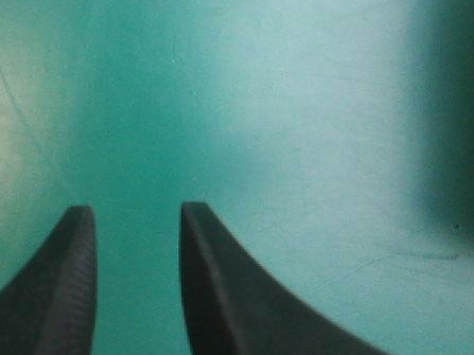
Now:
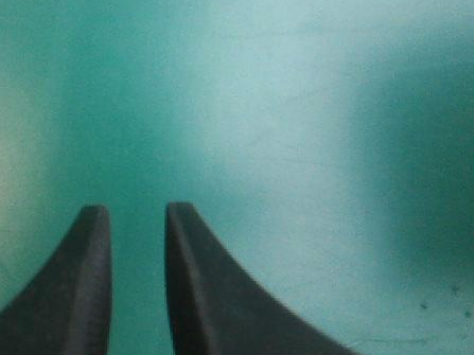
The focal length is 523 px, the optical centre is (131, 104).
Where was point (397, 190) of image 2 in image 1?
[444, 116]
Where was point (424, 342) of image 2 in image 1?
[457, 269]
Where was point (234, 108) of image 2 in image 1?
[281, 25]
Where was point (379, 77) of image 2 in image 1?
out of view
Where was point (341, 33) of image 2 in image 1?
out of view
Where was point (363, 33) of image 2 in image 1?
out of view
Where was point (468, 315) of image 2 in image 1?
out of view
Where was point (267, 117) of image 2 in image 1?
[315, 35]
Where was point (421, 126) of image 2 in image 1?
out of view
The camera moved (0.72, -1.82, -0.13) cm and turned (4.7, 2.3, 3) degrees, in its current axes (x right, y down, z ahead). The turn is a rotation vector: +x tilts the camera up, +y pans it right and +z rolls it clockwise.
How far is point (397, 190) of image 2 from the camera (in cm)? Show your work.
Match in image 1: (444, 116)
Lens distortion: small
With the camera's turn undone = (444, 116) rotated by (-4.7, -2.3, -3) degrees = (419, 143)
Parallax in y = 143 - 190 = -47 px
Pixels from centre = 143 - 104 = 39 px
Depth = (focal length * move down - pixels from centre * move ahead) / parallax = (523 * (-1.82) - 39 * (-0.13)) / (-47) = (-951.86 - (-5.07)) / (-47) = -946.79 / (-47) = 20.1 cm
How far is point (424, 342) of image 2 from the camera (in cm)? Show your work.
Match in image 1: (457, 269)
Lens distortion: small
With the camera's turn undone = (457, 269) rotated by (-4.7, -2.3, -3) degrees = (446, 296)
Parallax in y = 296 - 342 = -46 px
Pixels from centre = 296 - 104 = 192 px
Depth = (focal length * move down - pixels from centre * move ahead) / parallax = (523 * (-1.82) - 192 * (-0.13)) / (-46) = (-951.86 - (-24.96)) / (-46) = -926.9 / (-46) = 20.1 cm
